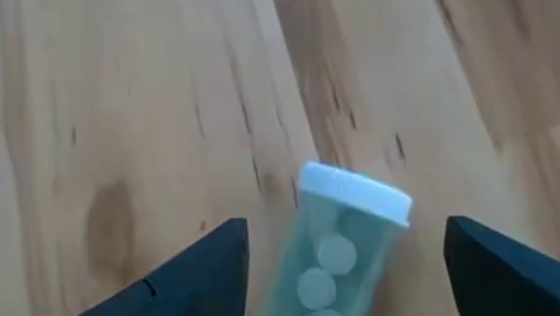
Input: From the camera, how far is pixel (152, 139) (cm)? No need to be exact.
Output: 14
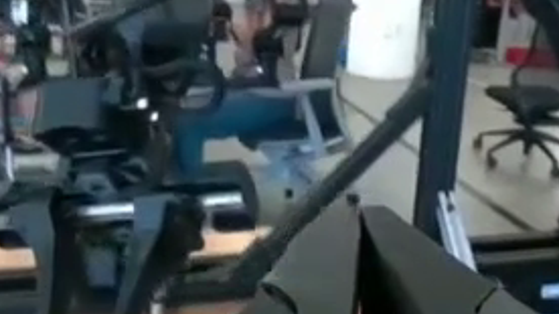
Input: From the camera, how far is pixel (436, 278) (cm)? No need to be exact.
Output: 8
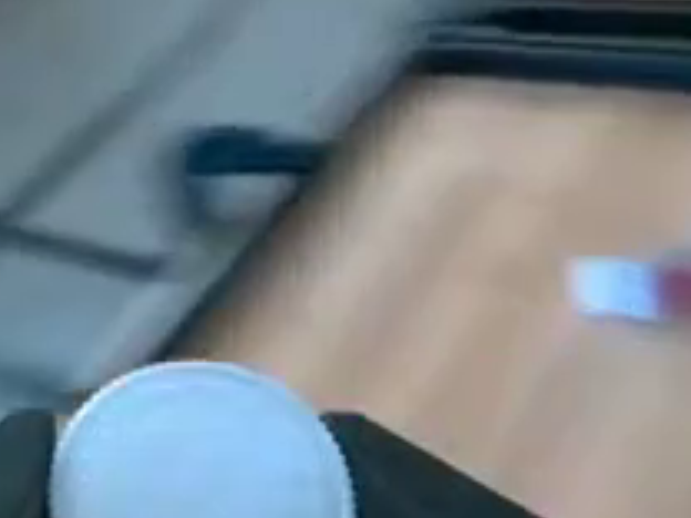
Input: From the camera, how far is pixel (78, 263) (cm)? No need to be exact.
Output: 207
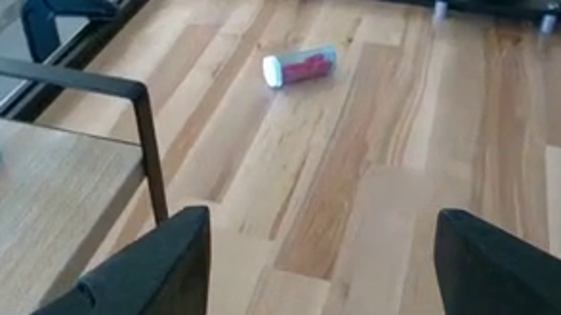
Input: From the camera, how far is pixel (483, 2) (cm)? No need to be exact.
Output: 62
